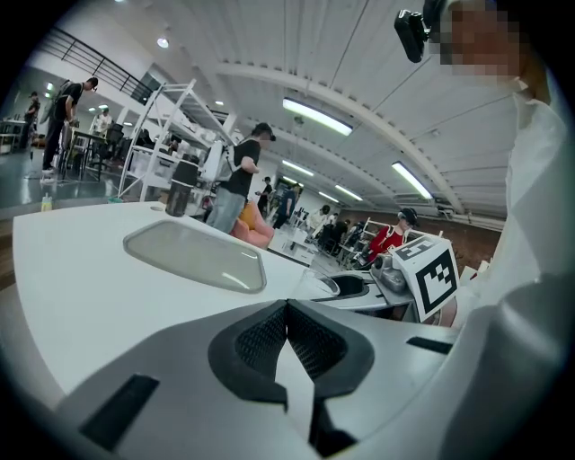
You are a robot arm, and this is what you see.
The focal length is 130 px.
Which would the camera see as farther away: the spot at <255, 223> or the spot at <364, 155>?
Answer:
The spot at <364, 155>
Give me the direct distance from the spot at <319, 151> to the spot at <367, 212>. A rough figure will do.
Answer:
2.9 m
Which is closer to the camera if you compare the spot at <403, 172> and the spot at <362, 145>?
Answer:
The spot at <403, 172>
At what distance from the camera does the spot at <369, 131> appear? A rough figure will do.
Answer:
1.9 m
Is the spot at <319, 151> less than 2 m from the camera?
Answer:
No
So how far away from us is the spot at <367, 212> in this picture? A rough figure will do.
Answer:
4.6 m
